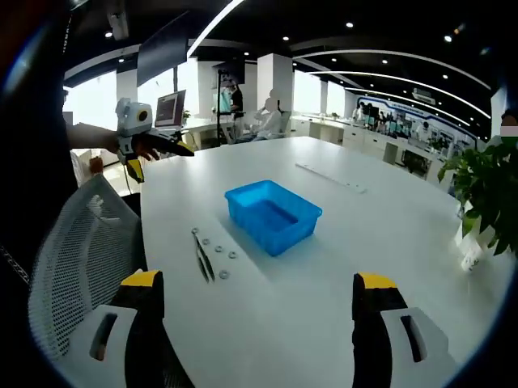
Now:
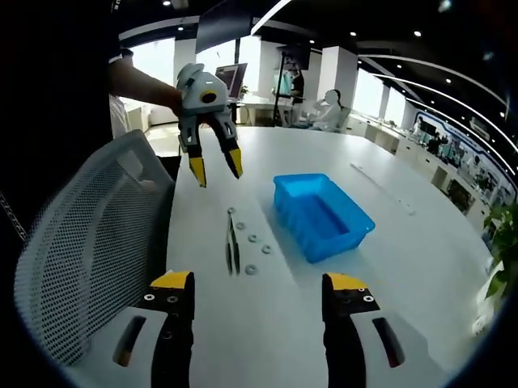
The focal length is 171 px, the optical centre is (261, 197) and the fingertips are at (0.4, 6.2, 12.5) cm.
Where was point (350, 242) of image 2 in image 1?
[303, 231]
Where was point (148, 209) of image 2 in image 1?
[123, 246]
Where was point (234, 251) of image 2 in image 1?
[205, 263]
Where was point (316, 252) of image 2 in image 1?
[274, 246]
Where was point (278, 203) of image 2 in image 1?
[233, 214]
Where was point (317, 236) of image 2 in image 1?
[272, 233]
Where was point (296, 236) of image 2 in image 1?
[255, 238]
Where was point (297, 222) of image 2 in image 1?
[253, 226]
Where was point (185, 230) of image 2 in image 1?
[160, 256]
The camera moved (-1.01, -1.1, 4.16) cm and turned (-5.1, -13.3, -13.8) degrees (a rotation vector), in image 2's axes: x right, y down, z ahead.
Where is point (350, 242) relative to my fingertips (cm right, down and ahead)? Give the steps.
Match in image 1: (303, 231)
Lens distortion: too large to triangulate
Estimated depth ≈ 22.7 cm
Right of the camera ≈ 13.5 cm
Down from the camera ≈ 6.9 cm
From the fingertips = (right, down, depth) − fingertips = (13.5, 6.9, 22.7) − (0.4, 6.2, 12.5) = (13.1, 0.7, 10.2) cm
Between the fingers? no
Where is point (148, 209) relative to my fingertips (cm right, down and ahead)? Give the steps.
Match in image 1: (123, 246)
Lens distortion: too large to triangulate
Estimated depth ≈ 26.0 cm
Right of the camera ≈ -20.3 cm
Down from the camera ≈ 2.2 cm
From the fingertips = (right, down, depth) − fingertips = (-20.3, 2.2, 26.0) − (0.4, 6.2, 12.5) = (-20.7, -4.0, 13.5) cm
Between the fingers? no
